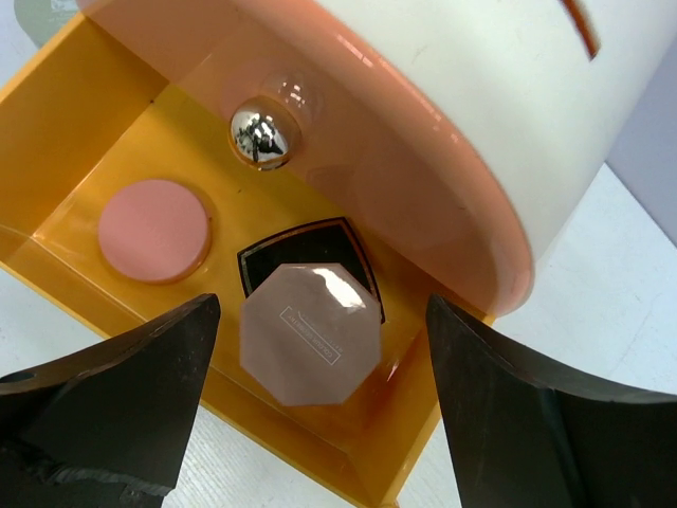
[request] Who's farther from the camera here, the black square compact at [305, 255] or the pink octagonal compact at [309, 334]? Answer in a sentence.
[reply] Measured from the camera, the farther of the black square compact at [305, 255] and the pink octagonal compact at [309, 334] is the black square compact.
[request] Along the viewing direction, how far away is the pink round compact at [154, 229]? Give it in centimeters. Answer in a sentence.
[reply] Measured from the camera, the pink round compact at [154, 229] is 21.2 centimeters away.
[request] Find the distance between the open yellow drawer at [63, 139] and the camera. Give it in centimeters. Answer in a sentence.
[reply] The camera is separated from the open yellow drawer at [63, 139] by 20.0 centimeters.
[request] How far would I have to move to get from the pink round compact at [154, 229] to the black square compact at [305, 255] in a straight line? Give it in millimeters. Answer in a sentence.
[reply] Measured in 3D, the distance from the pink round compact at [154, 229] to the black square compact at [305, 255] is 78 millimeters.
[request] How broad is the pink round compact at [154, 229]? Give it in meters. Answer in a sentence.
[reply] Side to side, the width of the pink round compact at [154, 229] is about 0.056 meters.
